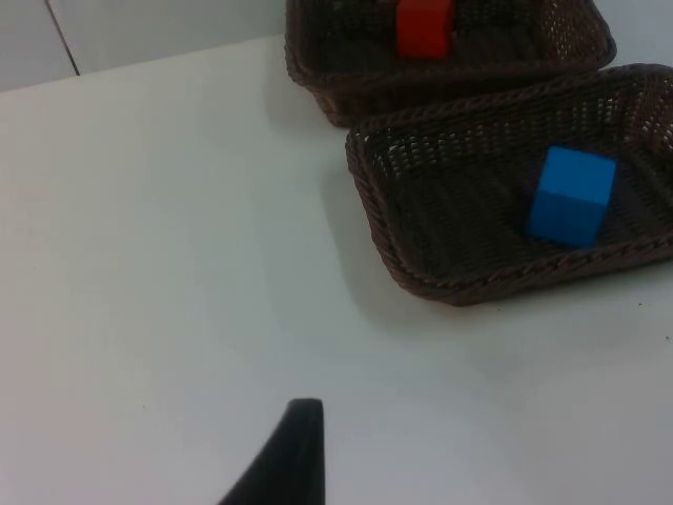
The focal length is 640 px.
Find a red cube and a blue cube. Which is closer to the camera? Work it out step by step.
Red cube: at (423, 25), depth: about 63.5 cm
Blue cube: at (570, 196), depth: about 46.4 cm
Comparison: 46.4 < 63.5
Closer: blue cube
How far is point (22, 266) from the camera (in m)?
0.537
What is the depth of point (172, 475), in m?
0.414
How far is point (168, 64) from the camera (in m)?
0.717
